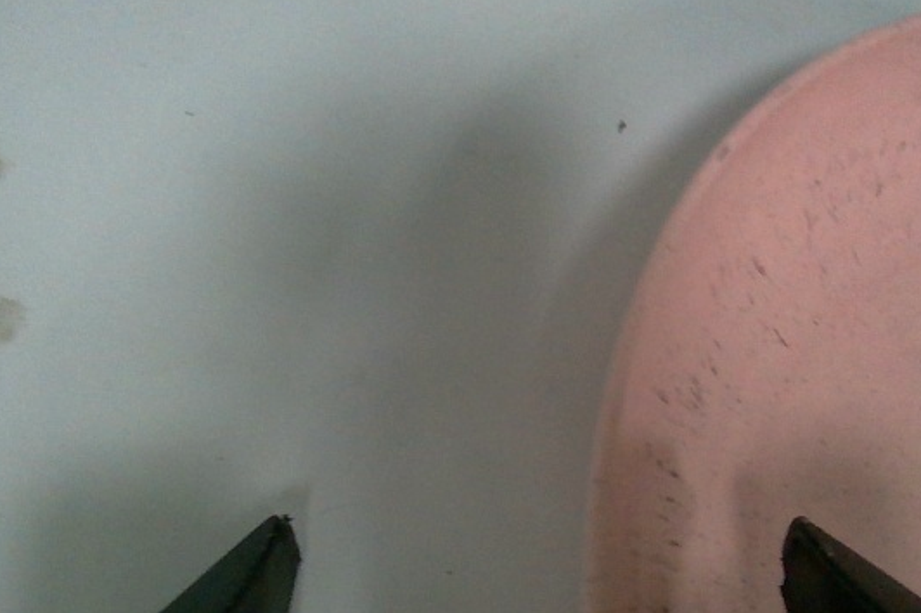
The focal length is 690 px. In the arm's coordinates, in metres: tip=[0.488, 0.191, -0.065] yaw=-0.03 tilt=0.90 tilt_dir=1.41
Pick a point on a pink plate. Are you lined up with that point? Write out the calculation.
Pink plate: at (809, 387)
Going straight down, the gripper lands at: (505, 532)
Offset right in the image ≈ 0.057 m
Offset up in the image ≈ 0.029 m
Image right, in the arm's axes = (cos(yaw), sin(yaw)) = (cos(-0.03), sin(-0.03)) = (1.000, -0.030)
Image up, in the arm's axes = (-sin(yaw), cos(yaw)) = (0.030, 1.000)
Move = offset right * image right + offset up * image up = 0.057 * (1.000, -0.030) + 0.029 * (0.030, 1.000) = (0.058, 0.027) m
Goal = tip + move = (0.488, 0.191) + (0.058, 0.027) = (0.546, 0.218) m
Distance to move = sqrt(0.058^2 + 0.027^2) = 0.064 m
Lined up (within 0.02 m)? 0.064 >= 0.02, so no
